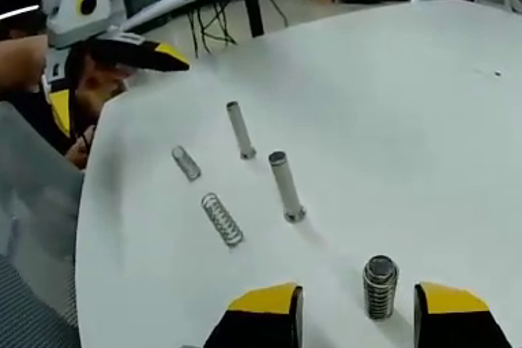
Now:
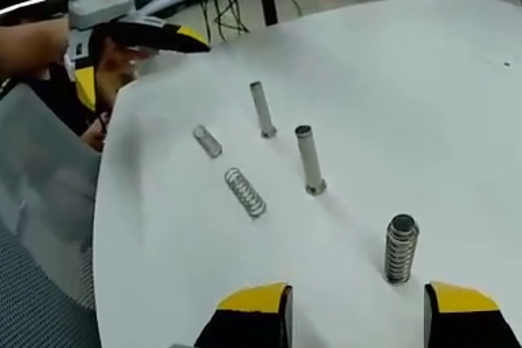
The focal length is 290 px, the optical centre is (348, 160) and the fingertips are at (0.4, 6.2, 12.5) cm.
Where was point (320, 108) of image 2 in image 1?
[302, 127]
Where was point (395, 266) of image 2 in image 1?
[376, 305]
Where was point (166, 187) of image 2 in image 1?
[145, 211]
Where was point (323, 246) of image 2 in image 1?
[302, 278]
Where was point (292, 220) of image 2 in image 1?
[270, 249]
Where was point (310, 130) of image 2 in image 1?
[284, 157]
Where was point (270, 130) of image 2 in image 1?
[249, 151]
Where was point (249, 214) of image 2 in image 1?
[226, 242]
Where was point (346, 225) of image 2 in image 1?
[326, 255]
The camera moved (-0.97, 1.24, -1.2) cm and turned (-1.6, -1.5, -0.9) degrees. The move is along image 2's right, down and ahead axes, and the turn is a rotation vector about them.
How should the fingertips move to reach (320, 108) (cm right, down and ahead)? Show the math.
Same point in image 1: (302, 127)
Lens distortion: small
Without the rotation = (302, 127) rotated by (1.6, 1.5, 0.9) degrees = (310, 118)
Shift in x = 310 - 320 = -10 px
Pixels from centre = 310 - 348 = -38 px
Depth = (focal length · move right - pixels from centre · move ahead) / shift = (290 · (-0.97) - (-38) · (-1.2)) / (-10) = (-281.3 - 45.6) / (-10) = -326.9 / (-10) = 32.7 cm
Right of the camera = (x - centre x) · depth / focal length = (320 - 348) · 32.7 / 290 = -3.2 cm
Down from the camera = (y - centre y) · depth / focal length = (108 - 160) · 32.7 / 290 = -5.9 cm
Offset = (right, down, depth) - fingertips = (-3.2, -5.9, 32.7) - (0.4, 6.2, 12.5) = (-3.6, -12.1, 20.2) cm
Between the fingers? no
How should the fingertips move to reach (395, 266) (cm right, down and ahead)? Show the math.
Same point in image 1: (376, 305)
Lens distortion: too large to triangulate
Depth ≈ 15.2 cm
Right of the camera ≈ 2.6 cm
Down from the camera ≈ 5.9 cm
Offset = (right, down, depth) - fingertips = (2.6, 5.9, 15.2) - (0.4, 6.2, 12.5) = (2.2, -0.3, 2.7) cm
Between the fingers? no
